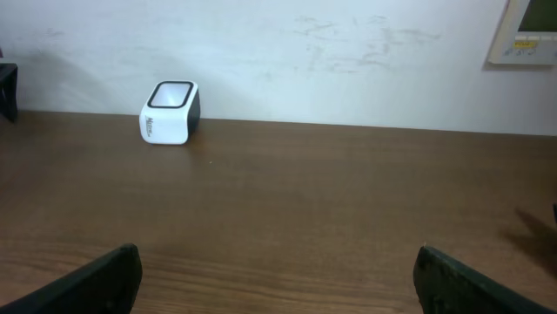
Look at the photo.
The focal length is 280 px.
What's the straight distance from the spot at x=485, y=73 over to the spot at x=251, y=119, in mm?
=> That's roughly 478 millimetres.
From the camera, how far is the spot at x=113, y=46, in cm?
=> I'd estimate 59.4 centimetres.
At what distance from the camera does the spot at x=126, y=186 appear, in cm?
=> I'd estimate 41.7 centimetres.
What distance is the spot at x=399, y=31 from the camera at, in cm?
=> The spot at x=399, y=31 sits about 52.4 centimetres away.
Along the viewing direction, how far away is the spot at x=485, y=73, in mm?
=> About 541 millimetres from the camera.
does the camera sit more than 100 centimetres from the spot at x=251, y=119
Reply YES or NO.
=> NO
